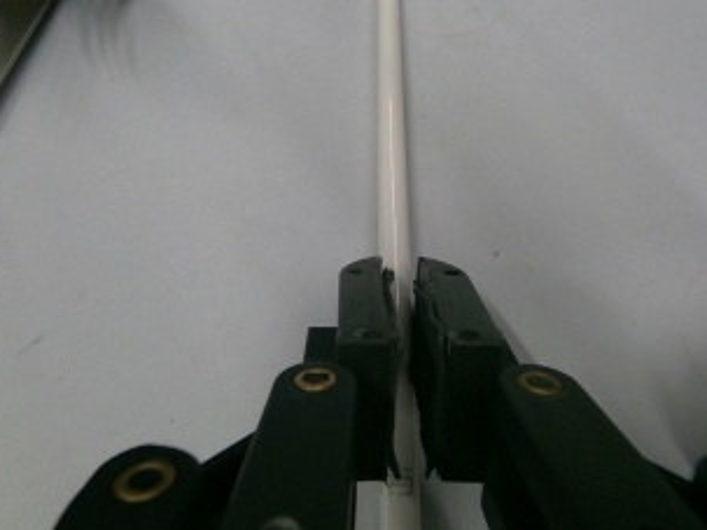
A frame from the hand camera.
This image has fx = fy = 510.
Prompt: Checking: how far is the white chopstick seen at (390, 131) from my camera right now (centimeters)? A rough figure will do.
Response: 13 centimeters

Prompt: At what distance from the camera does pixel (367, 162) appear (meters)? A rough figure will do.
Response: 0.13 meters

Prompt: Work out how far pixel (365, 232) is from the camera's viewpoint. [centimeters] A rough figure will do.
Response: 12 centimeters

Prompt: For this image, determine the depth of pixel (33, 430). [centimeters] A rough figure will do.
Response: 11 centimeters

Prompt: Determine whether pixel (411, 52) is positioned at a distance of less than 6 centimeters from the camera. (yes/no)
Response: no

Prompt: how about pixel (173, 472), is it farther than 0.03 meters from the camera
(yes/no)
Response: yes

